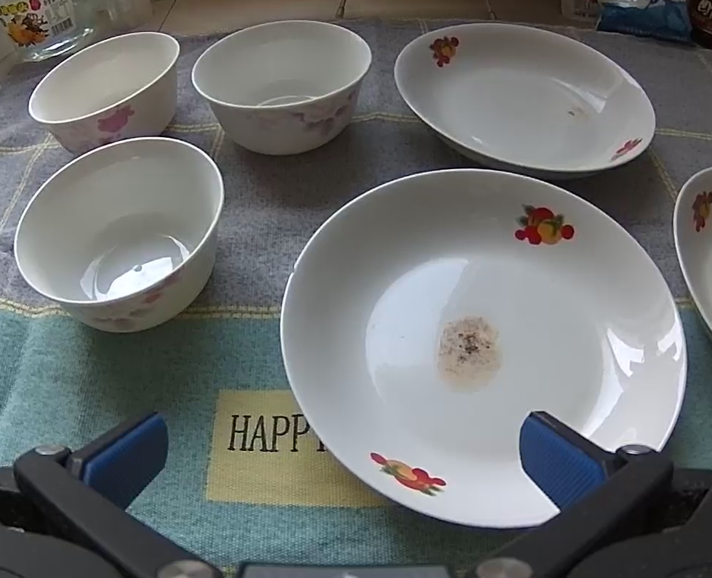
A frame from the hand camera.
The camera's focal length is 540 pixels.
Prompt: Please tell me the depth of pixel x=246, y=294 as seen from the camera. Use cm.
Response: approx. 28.4 cm

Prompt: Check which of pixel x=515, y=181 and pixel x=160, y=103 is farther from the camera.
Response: pixel x=160, y=103

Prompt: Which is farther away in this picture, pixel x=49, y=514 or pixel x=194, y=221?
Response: pixel x=194, y=221

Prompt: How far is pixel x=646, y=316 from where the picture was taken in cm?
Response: approx. 24.2 cm

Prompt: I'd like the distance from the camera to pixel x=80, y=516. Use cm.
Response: approx. 7.0 cm

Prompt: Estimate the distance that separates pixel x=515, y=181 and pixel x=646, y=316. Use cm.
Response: approx. 9.8 cm

